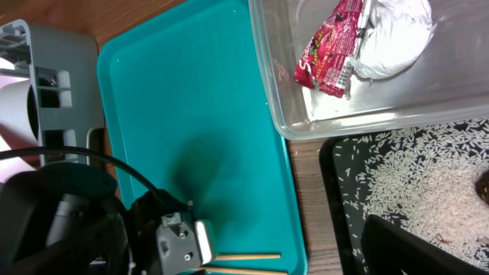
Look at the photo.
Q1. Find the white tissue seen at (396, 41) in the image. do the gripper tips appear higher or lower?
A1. Lower

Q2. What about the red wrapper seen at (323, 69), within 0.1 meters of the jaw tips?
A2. No

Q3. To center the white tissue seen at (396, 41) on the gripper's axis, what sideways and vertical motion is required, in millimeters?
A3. 139 millimeters right / 57 millimeters up

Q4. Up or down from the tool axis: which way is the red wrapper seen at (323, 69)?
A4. Up

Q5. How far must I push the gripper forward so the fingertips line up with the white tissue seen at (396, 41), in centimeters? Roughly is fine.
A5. ~17 centimeters

